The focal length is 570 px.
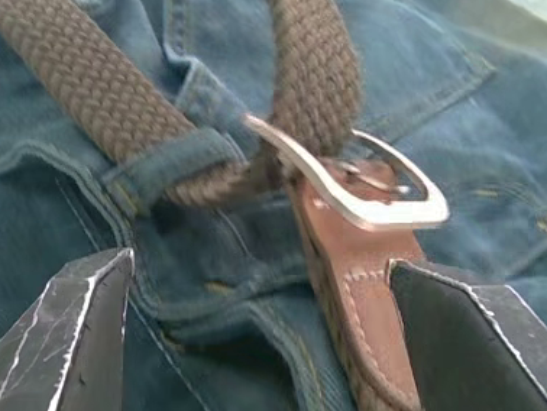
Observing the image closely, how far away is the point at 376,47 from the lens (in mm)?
268

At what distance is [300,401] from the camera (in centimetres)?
12.9

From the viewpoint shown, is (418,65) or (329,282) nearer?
(329,282)

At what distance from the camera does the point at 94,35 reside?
164 mm

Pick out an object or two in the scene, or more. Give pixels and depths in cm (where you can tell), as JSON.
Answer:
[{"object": "buckle", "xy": [349, 174]}, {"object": "belt", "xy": [77, 75], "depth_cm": 15.6}]

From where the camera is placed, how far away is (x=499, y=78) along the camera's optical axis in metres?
0.285

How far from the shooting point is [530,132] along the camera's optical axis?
0.866 feet

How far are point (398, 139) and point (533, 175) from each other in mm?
60

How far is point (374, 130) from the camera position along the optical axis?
0.759 feet

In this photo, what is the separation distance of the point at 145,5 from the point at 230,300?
0.152 metres

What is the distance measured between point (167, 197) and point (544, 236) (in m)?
0.147

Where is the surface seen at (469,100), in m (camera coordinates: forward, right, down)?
(0.269, 0.090, -0.048)

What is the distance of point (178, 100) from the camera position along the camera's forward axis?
0.197 m

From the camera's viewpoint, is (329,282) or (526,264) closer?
(329,282)

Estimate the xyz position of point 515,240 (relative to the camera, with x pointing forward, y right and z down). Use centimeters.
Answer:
(21.3, 8.8, 1.3)

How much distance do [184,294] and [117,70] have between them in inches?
2.66

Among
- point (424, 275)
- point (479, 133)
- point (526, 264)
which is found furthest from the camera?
point (479, 133)

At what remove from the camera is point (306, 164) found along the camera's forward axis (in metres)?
0.142
